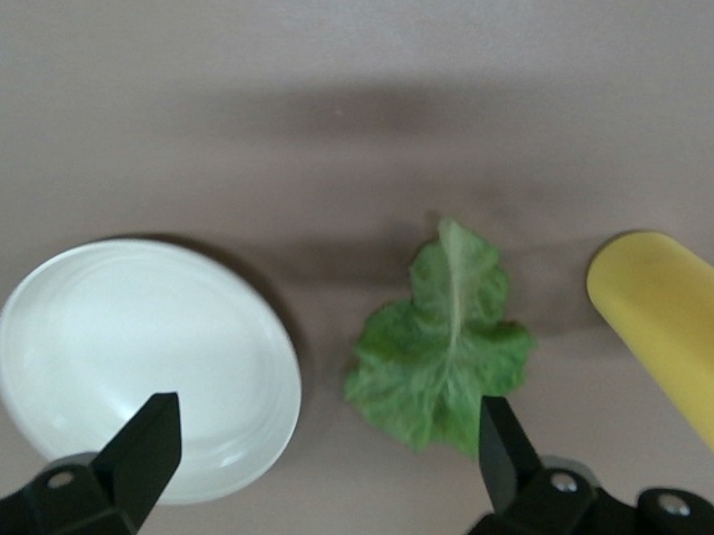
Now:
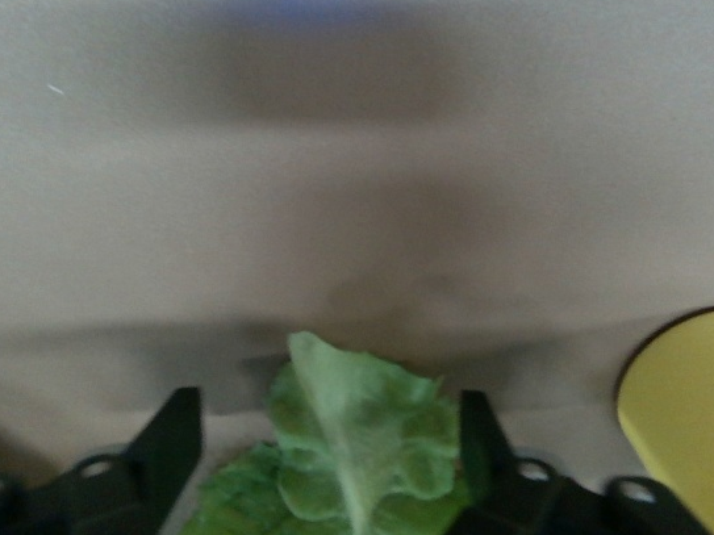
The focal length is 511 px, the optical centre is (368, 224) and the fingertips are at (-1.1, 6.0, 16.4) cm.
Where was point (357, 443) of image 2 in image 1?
[462, 278]
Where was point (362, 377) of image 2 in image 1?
[468, 242]
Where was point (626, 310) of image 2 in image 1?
[590, 231]
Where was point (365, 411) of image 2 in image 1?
[467, 261]
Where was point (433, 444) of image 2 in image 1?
[494, 292]
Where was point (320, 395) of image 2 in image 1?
[451, 247]
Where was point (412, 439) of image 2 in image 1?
[484, 285]
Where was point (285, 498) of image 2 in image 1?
[418, 321]
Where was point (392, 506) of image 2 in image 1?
[471, 325]
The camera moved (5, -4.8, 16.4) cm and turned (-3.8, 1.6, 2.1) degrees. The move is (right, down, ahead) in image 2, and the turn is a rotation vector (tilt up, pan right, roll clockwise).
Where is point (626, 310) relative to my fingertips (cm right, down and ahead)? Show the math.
Match in image 1: (590, 231)
Lens distortion: small
With the camera's turn undone = (590, 231) rotated by (3.8, -1.6, -2.1) degrees = (573, 189)
Disparity in y = 189 - 310 = -121 px
Pixels from centre = 189 - 224 = -35 px
Depth = (focal length * move down - pixels from centre * move ahead) / disparity = (511 * (-4.8) - (-35) * 16.4) / (-121) = (-2452.8 - (-574)) / (-121) = -1878.8 / (-121) = 15.5 cm
Right of the camera = (x - centre x) * depth / focal length = (626 - 368) * 15.5 / 511 = 7.8 cm
Down from the camera = (y - centre y) * depth / focal length = (310 - 224) * 15.5 / 511 = 2.6 cm
From the fingertips = (right, down, depth) - fingertips = (7.8, 2.6, 15.5) - (-1.1, 6.0, 16.4) = (8.9, -3.4, -0.9) cm
Between the fingers? no
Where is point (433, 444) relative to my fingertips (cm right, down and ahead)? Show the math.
Match in image 1: (494, 292)
Lens distortion: small
With the camera's turn undone = (494, 292) rotated by (3.8, -1.6, -2.1) degrees = (480, 253)
Disparity in y = 253 - 444 = -191 px
Pixels from centre = 253 - 224 = 29 px
Depth = (focal length * move down - pixels from centre * move ahead) / disparity = (511 * (-4.8) - 29 * 16.4) / (-191) = (-2452.8 - 475.6) / (-191) = -2928.4 / (-191) = 15.3 cm
Right of the camera = (x - centre x) * depth / focal length = (433 - 368) * 15.3 / 511 = 1.9 cm
Down from the camera = (y - centre y) * depth / focal length = (444 - 224) * 15.3 / 511 = 6.6 cm
From the fingertips = (right, down, depth) - fingertips = (1.9, 6.6, 15.3) - (-1.1, 6.0, 16.4) = (3.0, 0.6, -1.1) cm
Between the fingers? maybe
